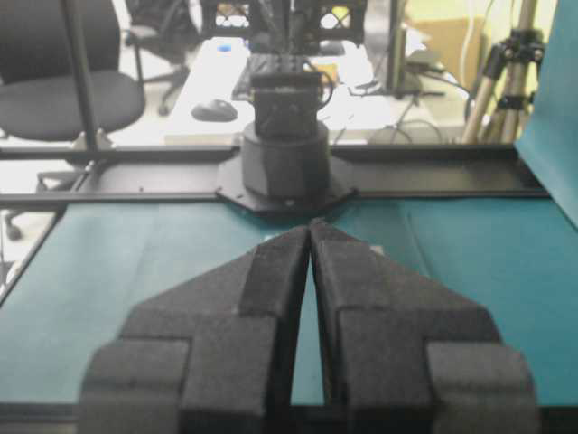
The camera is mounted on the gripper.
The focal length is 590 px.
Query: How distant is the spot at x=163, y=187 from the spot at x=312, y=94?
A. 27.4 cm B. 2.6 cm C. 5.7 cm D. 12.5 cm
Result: A.
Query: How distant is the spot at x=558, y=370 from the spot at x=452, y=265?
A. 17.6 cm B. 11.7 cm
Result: A.
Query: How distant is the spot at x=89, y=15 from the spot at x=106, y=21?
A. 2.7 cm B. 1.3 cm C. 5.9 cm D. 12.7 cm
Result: C.
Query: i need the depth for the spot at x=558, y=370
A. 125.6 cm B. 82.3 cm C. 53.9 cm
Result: C.
